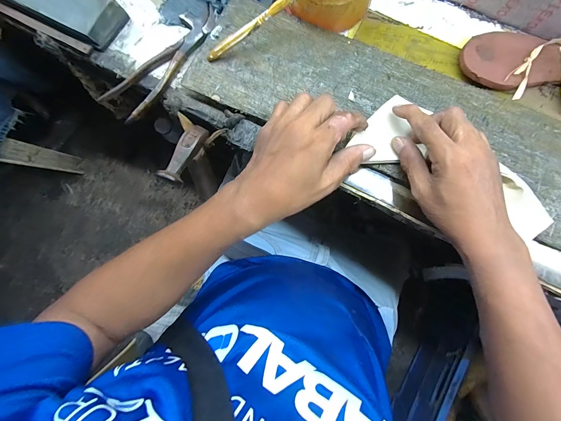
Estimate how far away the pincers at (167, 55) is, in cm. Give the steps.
Endpoints: (207, 5), (117, 97)
Real size ≈ 16.9 cm
Size in pixels = √((207 − 117)² + (97 − 5)²) = 129 px
Focal length ≈ 280 px
Distance from the camera = focal length × real size / size in pixels = 280 × 16.9 / 129 = 36.7 cm
